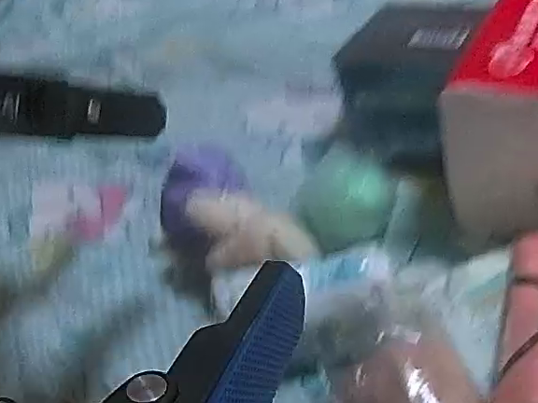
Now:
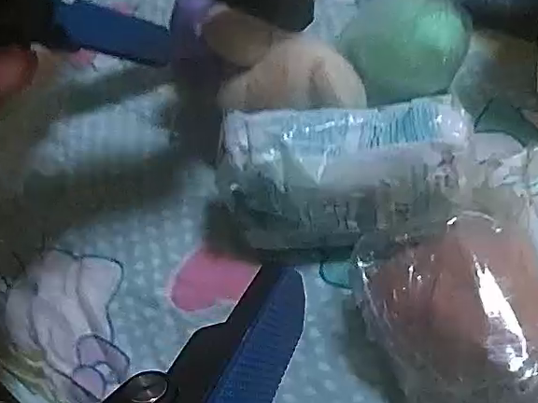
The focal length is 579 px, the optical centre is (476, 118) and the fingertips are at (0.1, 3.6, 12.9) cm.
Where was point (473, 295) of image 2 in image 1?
[401, 384]
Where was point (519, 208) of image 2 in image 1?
[441, 318]
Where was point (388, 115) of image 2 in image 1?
[328, 264]
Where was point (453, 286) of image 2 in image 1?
[388, 379]
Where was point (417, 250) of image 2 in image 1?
[364, 360]
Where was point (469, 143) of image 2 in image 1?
[393, 277]
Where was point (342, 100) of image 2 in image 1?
[295, 257]
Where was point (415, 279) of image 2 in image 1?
[362, 377]
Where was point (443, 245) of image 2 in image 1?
[380, 352]
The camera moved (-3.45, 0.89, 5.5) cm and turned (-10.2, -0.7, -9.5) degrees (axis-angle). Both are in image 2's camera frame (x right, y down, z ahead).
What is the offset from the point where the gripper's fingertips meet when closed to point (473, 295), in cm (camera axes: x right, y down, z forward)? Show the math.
Same point in image 1: (401, 384)
Lens distortion: too large to triangulate
Depth by eye ≈ 13.8 cm
Right of the camera ≈ -0.1 cm
Down from the camera ≈ 4.4 cm
From the fingertips = (right, down, depth) - fingertips = (-0.1, 4.4, 13.8) - (0.1, 3.6, 12.9) = (-0.2, 0.8, 0.9) cm
Between the fingers? maybe
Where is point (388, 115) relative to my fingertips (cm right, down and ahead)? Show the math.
Same point in image 1: (328, 264)
Lens distortion: too large to triangulate
Depth by eye ≈ 16.7 cm
Right of the camera = (x - centre x) · depth / focal length = (388 - 476) · 16.7 / 579 = -2.5 cm
Down from the camera = (y - centre y) · depth / focal length = (115 - 118) · 16.7 / 579 = -0.1 cm
From the fingertips = (right, down, depth) - fingertips = (-2.5, -0.1, 16.7) - (0.1, 3.6, 12.9) = (-2.6, -3.7, 3.8) cm
Between the fingers? no
